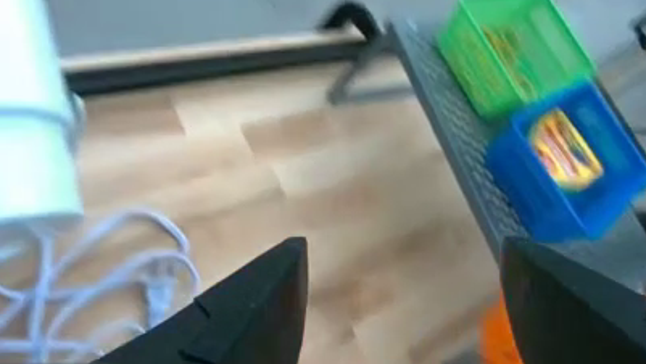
1. how much to nudge the hand left or right for the yellow-green crayon box at (566, 145)
1) left by 182 mm
2) right by 182 mm
2
2. What's the distance to the yellow-green crayon box at (566, 145) from the camera position?
1) 1068 mm
2) 494 mm
2
